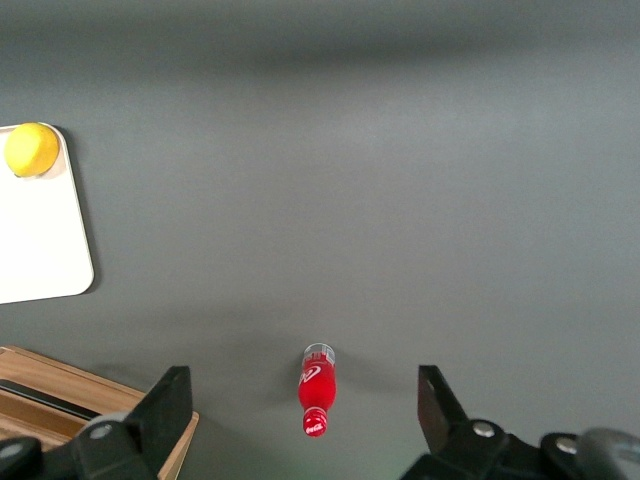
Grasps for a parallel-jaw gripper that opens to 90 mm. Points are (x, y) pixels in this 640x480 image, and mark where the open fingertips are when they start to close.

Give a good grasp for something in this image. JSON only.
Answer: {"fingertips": [[284, 411], [341, 427]]}

